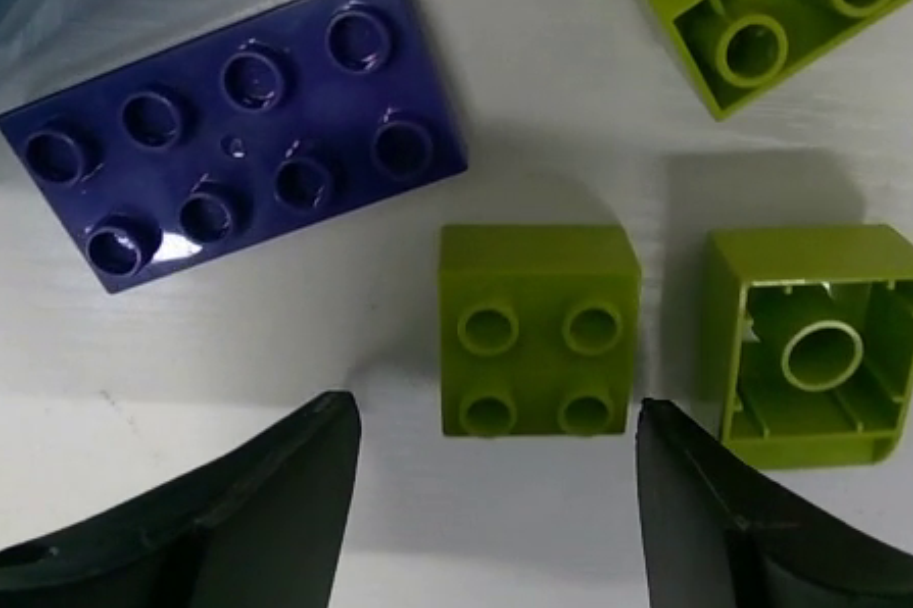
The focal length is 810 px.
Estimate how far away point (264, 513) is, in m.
0.101
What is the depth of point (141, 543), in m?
0.080
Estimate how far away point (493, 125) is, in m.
0.128
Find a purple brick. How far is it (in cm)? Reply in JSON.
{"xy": [299, 115], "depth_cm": 11.7}
